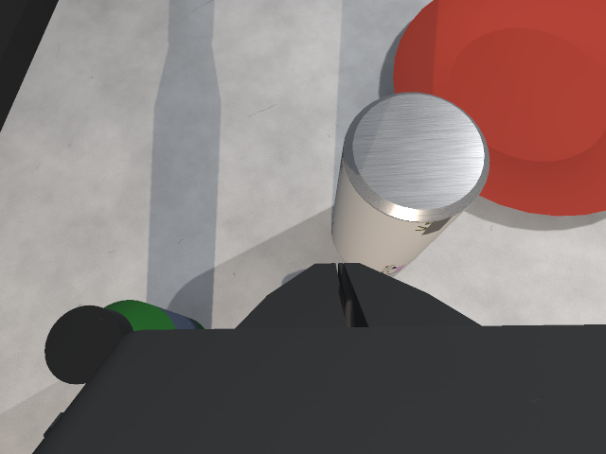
The plate located at (521, 93) — depth? [mm] Answer: around 326 mm
Along the viewing direction, how far away is the can located at (404, 178)? [mm] Answer: around 175 mm
How far does the camera sit from the bottle located at (99, 334)? [mm] Answer: around 160 mm
How far off is point (512, 312) from whoever took this picture? [mm] Answer: around 275 mm
How much extra distance from the camera does point (2, 11) have compared with point (62, 249)? [mm] Answer: around 248 mm
Let me know the depth of point (162, 28). [mm] Answer: around 358 mm
How far away does point (134, 70) sit from the point where this was shot? [mm] Answer: around 345 mm
